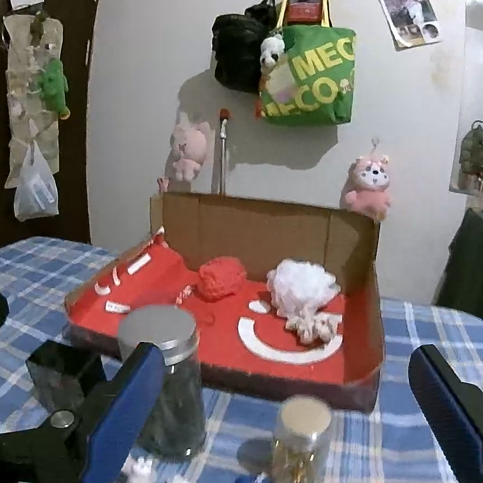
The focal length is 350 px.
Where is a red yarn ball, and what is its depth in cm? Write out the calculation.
Position in the image: (220, 278)
Opposite edges: (195, 287), (245, 269)
Size in the image = √((245 - 195)² + (287 - 269)²) = 53 px
True size ≈ 8.0 cm
Depth = focal length · true size / size in the image = 350 · 8.0 / 53 = 52.8 cm
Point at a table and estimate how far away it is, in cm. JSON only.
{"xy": [460, 343], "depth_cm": 43.4}
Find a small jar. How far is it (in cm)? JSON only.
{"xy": [300, 443], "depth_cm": 20.6}
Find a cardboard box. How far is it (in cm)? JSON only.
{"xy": [265, 233], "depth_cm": 54.3}
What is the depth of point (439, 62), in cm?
111.1
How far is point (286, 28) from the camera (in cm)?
103.2
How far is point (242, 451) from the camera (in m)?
0.264
